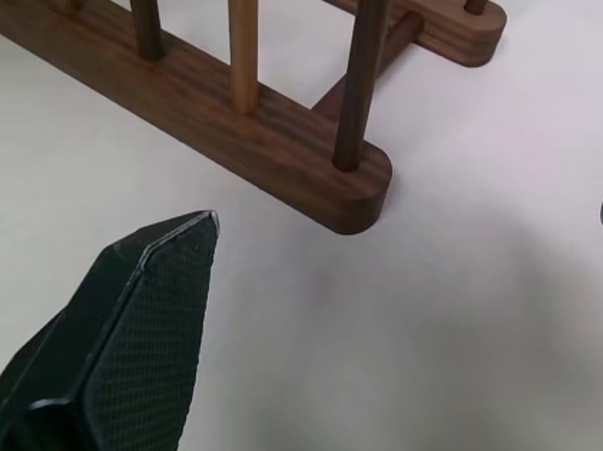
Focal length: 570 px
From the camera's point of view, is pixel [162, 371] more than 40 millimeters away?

yes

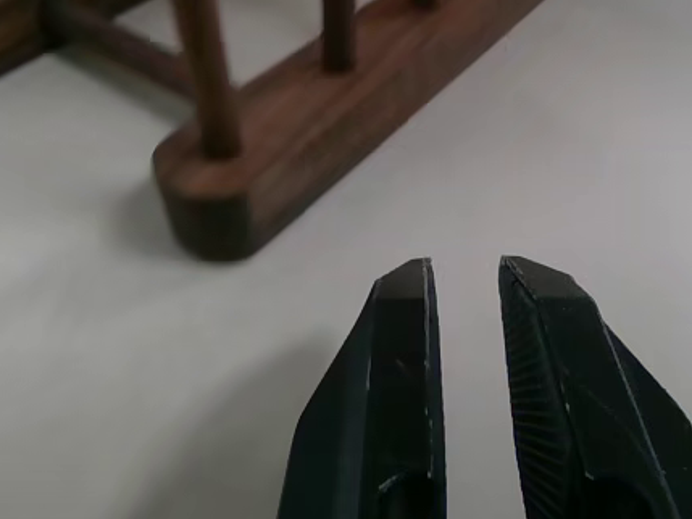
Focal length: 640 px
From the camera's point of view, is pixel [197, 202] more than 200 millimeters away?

no

